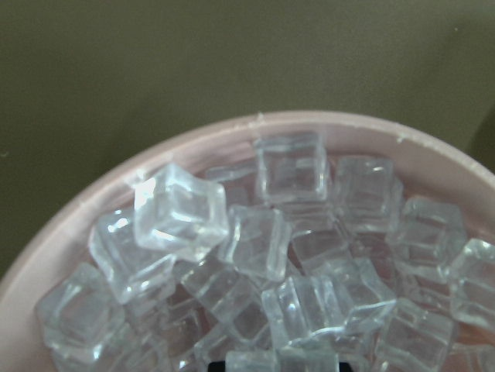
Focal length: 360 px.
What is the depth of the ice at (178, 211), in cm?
11.4
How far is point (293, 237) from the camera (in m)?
0.14
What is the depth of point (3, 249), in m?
0.18
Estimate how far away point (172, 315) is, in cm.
15.7
